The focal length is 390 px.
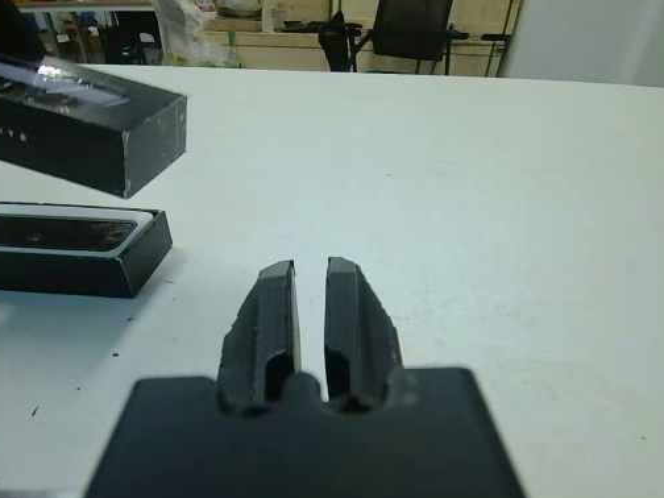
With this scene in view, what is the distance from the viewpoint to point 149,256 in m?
0.187

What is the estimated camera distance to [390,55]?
2273mm

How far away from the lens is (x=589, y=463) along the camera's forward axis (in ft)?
0.391

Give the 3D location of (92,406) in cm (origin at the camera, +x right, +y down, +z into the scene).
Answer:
(-8.2, 5.4, 12.5)

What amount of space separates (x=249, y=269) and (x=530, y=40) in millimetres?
2480

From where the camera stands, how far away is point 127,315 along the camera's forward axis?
0.165m

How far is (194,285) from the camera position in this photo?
18.5cm

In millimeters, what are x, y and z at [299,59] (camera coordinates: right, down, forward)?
(-203, -1164, 2532)

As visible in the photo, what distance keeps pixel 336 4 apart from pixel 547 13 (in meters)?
1.125

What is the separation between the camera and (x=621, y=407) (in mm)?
138

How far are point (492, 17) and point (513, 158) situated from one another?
7.974 ft

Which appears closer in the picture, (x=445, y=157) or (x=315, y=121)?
(x=445, y=157)

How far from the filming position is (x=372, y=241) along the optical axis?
22.7 cm

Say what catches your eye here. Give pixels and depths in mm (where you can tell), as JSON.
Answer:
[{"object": "lid", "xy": [41, 123]}, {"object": "box", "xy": [36, 249], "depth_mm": 169}]

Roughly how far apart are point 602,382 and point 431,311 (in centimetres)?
6.8

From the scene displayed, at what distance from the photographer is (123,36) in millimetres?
3240

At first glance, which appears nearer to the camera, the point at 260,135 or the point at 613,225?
the point at 613,225

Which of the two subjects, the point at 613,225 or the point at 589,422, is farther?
the point at 613,225
